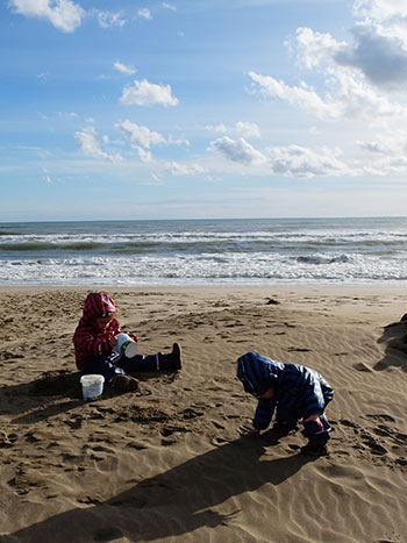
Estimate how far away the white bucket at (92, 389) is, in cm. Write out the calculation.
Opposite edges: (92, 374), (92, 401)
Real span: about 29.9 cm
Span in pixels = 401 - 374 = 27 px
Focal length: about 470 px
Distance from the camera = focal length * real span / span in pixels = 470 * 29.9 / 27 = 520.5 cm
